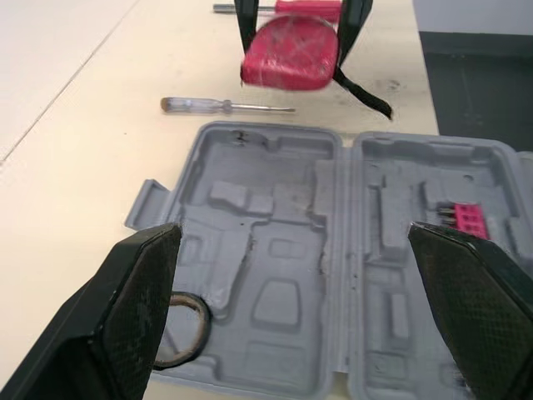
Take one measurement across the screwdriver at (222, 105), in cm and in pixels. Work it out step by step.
True size ~ 13.0 cm
Edges: (161, 104), (294, 108)
Size in the image = sqrt((294 - 161)**2 + (108 - 104)**2) = 133 px
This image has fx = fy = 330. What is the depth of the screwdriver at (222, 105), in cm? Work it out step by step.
Distance = focal length * true size / size in the image = 330 * 13.0 / 133 = 32.3 cm
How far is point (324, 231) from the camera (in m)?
0.223
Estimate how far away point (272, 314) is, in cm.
19.5
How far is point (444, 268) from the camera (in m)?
0.082
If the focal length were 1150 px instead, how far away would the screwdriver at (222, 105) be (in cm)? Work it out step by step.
Distance = focal length * true size / size in the image = 1150 * 13.0 / 133 = 112.4 cm
